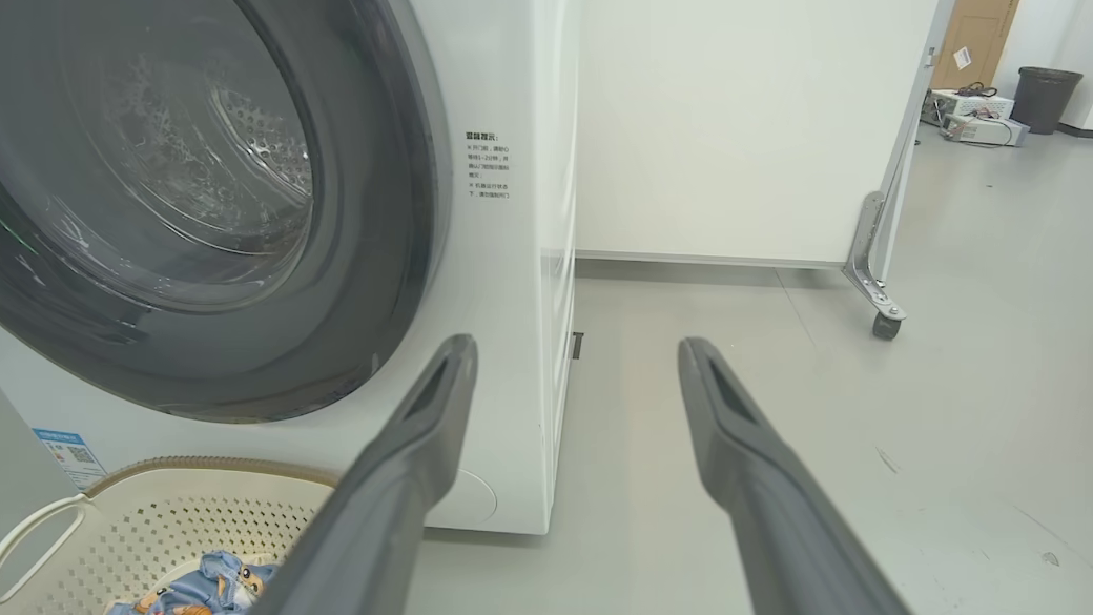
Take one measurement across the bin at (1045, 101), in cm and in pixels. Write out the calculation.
Actual size ≈ 22.5 cm
Edges: (1014, 96), (1066, 105)
Size in pixels = √((1066 - 1014)² + (105 - 96)²) = 53 px
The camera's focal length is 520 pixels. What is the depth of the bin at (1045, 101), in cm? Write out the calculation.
Depth = focal length × actual size / size in pixels = 520 × 22.5 / 53 = 220.8 cm
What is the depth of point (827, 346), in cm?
89.2
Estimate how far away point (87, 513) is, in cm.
45.8
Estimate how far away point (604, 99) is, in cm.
88.6
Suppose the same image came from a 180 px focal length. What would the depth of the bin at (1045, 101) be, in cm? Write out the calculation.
Depth = focal length × actual size / size in pixels = 180 × 22.5 / 53 = 76.4 cm
